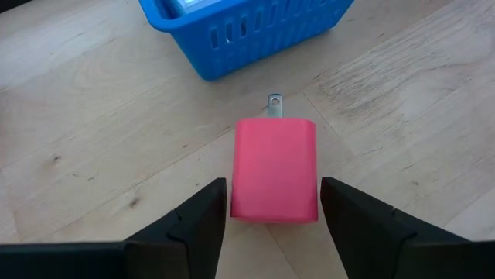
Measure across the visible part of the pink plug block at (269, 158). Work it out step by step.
True size ≈ 3.0 cm
Edge pixels: (233, 158), (315, 158)
Size in the image = 315 − 233 = 82 px
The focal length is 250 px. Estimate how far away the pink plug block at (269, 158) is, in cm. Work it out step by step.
Depth = focal length × true size ÷ size in the image = 250 × 3.0 ÷ 82 = 9.1 cm
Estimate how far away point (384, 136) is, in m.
0.128
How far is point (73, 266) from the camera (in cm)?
3.6
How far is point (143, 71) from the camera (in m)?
0.145
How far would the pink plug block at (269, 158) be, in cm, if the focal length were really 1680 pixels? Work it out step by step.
Depth = focal length × true size ÷ size in the image = 1680 × 3.0 ÷ 82 = 61.5 cm
